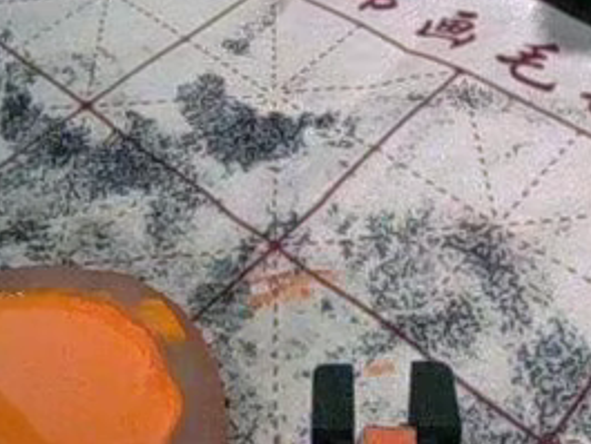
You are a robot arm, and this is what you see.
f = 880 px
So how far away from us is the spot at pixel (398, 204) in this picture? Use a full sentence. From the viewpoint of this photo, the spot at pixel (398, 204) is 28.5 centimetres away.
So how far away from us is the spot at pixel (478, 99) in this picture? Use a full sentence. From the viewpoint of this photo, the spot at pixel (478, 99) is 30.8 centimetres away.
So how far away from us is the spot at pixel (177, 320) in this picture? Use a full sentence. From the viewpoint of this photo, the spot at pixel (177, 320) is 24.9 centimetres away.
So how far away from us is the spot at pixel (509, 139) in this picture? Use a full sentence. From the viewpoint of this photo, the spot at pixel (509, 139) is 29.5 centimetres away.
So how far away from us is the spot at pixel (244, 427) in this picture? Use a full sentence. From the viewpoint of this photo, the spot at pixel (244, 427) is 24.5 centimetres away.
